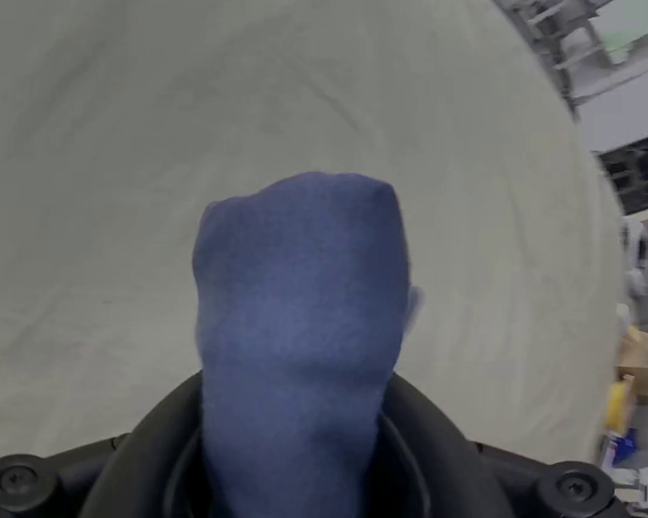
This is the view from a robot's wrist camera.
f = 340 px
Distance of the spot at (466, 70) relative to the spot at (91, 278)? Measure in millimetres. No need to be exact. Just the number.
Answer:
520
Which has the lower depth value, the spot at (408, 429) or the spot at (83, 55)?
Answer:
spot at (408, 429)
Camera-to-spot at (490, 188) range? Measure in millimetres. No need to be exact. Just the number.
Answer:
376
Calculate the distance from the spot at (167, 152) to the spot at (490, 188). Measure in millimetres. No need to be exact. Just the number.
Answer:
357
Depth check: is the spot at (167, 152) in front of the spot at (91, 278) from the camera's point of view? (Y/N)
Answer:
N
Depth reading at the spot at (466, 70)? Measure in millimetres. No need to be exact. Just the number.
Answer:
421
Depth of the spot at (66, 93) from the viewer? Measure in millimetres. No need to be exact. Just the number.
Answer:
148
